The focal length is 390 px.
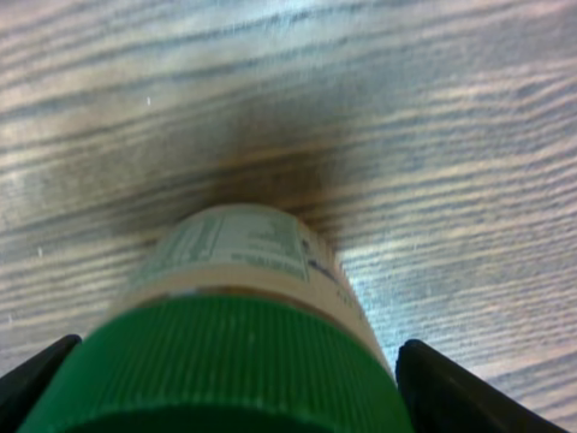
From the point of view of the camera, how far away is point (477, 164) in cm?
12.3

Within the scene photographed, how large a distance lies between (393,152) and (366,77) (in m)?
0.02

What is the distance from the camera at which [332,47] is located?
0.11 metres

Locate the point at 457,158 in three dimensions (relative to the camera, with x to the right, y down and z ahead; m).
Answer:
(0.051, -0.018, 0.122)

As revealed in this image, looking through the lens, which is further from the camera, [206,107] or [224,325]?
[206,107]

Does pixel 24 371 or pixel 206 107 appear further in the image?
pixel 206 107

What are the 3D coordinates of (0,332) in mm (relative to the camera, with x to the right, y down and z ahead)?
(-102, 41, 129)

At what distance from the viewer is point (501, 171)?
4.90 inches

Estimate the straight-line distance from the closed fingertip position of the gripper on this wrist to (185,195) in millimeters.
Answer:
54

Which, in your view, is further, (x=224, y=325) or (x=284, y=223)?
(x=284, y=223)

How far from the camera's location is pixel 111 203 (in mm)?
119

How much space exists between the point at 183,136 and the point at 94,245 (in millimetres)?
47

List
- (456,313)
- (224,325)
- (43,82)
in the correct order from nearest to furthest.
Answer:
(224,325) → (43,82) → (456,313)

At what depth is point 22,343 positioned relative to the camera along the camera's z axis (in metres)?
0.13

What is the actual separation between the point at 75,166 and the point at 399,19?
0.342 ft

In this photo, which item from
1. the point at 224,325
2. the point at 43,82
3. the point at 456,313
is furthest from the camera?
the point at 456,313

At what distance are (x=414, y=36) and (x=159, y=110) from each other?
7.6cm

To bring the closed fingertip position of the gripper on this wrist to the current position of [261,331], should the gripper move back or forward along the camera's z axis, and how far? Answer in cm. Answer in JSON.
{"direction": "back", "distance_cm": 3.5}

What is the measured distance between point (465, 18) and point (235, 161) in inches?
2.98

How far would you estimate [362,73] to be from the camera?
11.4 centimetres

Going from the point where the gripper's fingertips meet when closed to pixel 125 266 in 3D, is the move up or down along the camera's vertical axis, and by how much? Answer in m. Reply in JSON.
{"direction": "up", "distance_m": 0.018}

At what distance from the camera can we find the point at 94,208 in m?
0.12

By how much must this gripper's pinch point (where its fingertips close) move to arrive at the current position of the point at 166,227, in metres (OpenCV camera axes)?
(-0.031, -0.031, 0.028)

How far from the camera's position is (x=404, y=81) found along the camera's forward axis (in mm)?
115

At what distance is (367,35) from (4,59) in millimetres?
104

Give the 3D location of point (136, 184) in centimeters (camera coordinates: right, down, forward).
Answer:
(-4.8, -1.0, 11.8)

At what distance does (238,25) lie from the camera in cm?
10.8
